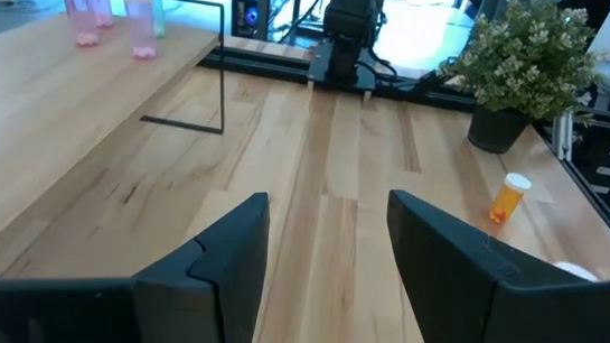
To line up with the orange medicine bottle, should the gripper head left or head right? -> Right.
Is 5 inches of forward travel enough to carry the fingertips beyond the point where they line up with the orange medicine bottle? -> No.
